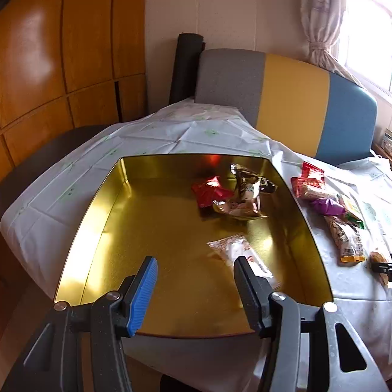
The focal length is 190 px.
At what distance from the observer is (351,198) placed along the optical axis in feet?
1.103

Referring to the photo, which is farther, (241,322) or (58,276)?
(58,276)

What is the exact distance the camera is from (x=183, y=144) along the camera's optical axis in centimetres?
46.5

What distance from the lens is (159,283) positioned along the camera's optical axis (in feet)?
0.641

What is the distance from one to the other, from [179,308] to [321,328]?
0.158m

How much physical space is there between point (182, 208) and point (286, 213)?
0.525ft

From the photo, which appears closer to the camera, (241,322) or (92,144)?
(241,322)

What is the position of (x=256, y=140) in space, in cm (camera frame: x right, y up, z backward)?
(18.0, 17.0, -51.6)

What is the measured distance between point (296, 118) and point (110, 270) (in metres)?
1.055

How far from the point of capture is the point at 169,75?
3.934 feet

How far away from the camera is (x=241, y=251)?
205 millimetres

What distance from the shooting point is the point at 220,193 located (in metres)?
0.278

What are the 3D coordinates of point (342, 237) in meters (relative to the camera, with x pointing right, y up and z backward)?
(0.238, -0.061, -0.226)

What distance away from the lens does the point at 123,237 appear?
0.800 ft

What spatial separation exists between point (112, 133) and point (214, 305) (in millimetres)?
581

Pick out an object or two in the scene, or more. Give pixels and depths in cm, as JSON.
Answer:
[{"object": "gold tin", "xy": [91, 211], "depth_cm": 21.9}, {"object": "red packet", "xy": [210, 194], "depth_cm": 28.0}, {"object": "gold crumpled packet", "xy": [247, 196], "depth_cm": 24.0}, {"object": "pale packet", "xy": [235, 250], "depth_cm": 20.6}]

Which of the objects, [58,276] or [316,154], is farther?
[316,154]

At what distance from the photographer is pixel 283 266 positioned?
21.0 centimetres
